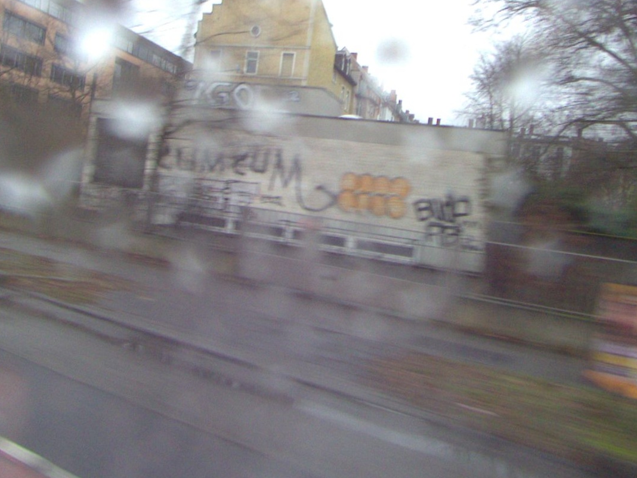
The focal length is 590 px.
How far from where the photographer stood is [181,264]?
451 inches

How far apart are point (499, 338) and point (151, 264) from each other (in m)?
6.55

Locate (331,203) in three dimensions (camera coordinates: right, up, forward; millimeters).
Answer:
(516, 1385, 23489)

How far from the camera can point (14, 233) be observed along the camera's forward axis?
1361 centimetres

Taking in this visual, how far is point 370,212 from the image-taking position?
2305 cm

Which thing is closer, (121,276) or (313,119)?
(121,276)

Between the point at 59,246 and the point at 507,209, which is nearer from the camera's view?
the point at 59,246

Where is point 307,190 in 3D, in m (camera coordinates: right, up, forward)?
(-0.45, 1.90, 23.84)

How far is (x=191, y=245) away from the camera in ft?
37.1

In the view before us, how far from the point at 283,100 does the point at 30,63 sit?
47.9 ft

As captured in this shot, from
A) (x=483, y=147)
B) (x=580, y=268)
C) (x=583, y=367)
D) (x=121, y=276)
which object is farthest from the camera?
(x=483, y=147)

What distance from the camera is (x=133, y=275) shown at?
9.88 meters

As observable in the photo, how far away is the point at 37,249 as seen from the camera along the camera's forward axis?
11.5 meters

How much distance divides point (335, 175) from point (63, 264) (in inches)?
574

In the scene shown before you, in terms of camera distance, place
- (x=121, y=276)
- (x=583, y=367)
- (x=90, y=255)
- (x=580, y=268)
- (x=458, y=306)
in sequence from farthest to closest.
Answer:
(x=90, y=255), (x=580, y=268), (x=121, y=276), (x=458, y=306), (x=583, y=367)

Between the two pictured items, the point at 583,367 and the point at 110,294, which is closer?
the point at 583,367

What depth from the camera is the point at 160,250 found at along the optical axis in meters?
11.7

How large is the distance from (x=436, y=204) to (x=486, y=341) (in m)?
14.2

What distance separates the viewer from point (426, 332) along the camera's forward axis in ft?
28.5

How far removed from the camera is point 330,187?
77.2ft

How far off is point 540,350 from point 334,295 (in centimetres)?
329

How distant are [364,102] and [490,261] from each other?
59.7 metres

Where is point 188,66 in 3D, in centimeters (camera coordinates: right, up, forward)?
(-305, 387, 1343)
